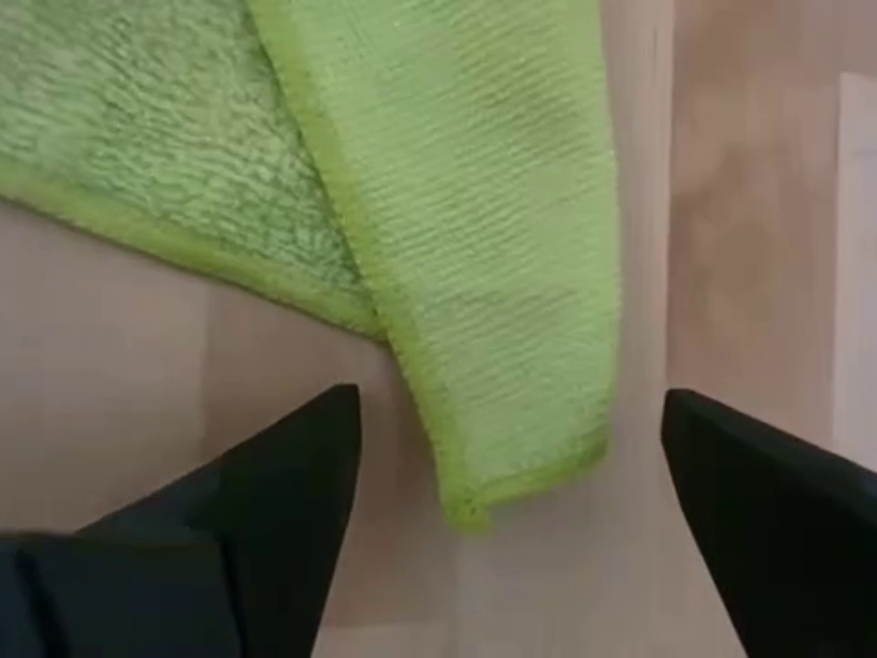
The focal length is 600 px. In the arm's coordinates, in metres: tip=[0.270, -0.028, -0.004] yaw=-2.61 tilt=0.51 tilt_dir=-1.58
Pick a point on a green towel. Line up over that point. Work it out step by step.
Green towel: pixel (490, 311)
Spot straight below the gripper: (507, 429)
Error right in the picture ~ -0.004 m
Error up in the picture ~ 0.022 m
Picture right, in the arm's axes = (cos(yaw), sin(yaw)) = (cos(-2.61), sin(-2.61)) = (-0.862, -0.507)
Picture up, in the arm's axes = (-sin(yaw), cos(yaw)) = (0.507, -0.862)
Move = error right * picture right + error up * picture up = -0.004 * (-0.862, -0.507) + 0.022 * (0.507, -0.862) = (0.015, -0.017) m
Goal = tip + move = (0.270, -0.028) + (0.015, -0.017) = (0.285, -0.045) m
Distance to move = sqrt(0.015**2 + (-0.017)**2) = 0.023 m
Lined up before the move (within 0.02 m)? 0.023 >= 0.02, so no
